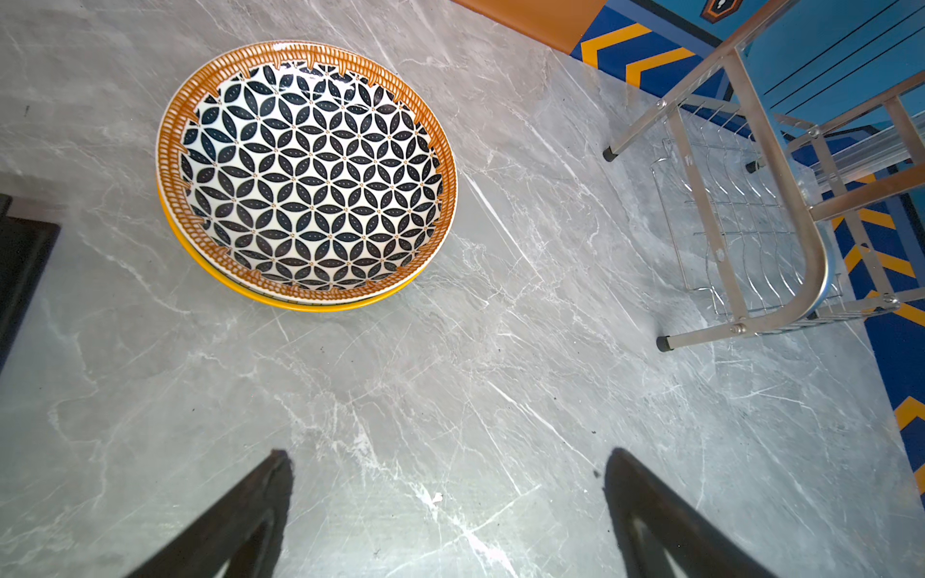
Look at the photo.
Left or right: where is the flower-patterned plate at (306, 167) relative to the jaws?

left

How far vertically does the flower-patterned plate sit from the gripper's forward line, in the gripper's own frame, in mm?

up by 48

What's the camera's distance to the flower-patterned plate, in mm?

267

